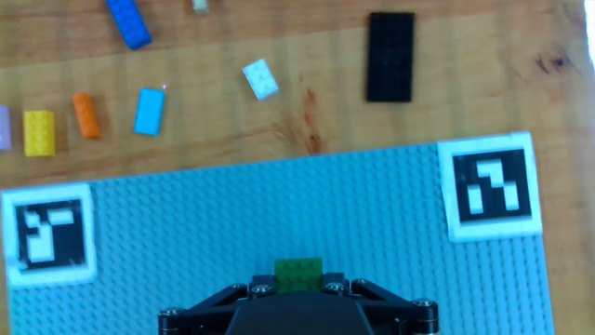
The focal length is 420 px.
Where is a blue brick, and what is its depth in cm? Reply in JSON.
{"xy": [150, 110], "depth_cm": 29.8}
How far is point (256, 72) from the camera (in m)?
0.29
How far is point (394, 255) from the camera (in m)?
0.29
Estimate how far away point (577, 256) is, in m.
0.29
